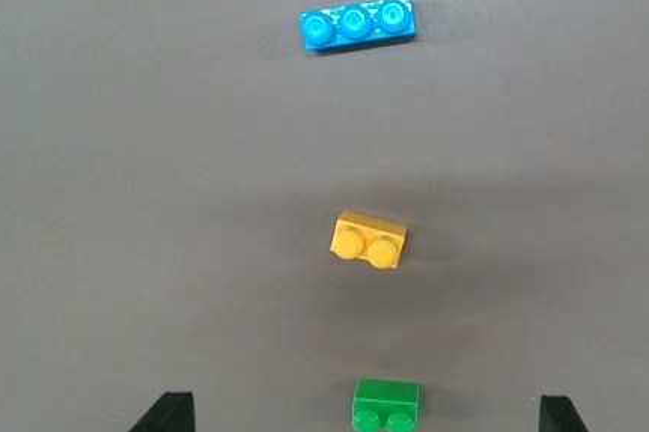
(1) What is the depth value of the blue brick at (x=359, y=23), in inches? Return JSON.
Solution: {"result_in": 18.6}
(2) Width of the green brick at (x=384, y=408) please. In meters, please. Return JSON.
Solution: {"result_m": 0.045}
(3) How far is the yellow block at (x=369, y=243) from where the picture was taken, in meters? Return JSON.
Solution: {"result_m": 0.517}
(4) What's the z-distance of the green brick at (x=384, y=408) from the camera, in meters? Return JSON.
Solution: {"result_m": 0.557}
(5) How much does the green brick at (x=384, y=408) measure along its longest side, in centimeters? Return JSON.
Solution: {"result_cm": 6.5}
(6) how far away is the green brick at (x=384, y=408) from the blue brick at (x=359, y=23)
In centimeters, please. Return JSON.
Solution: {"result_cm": 35.6}
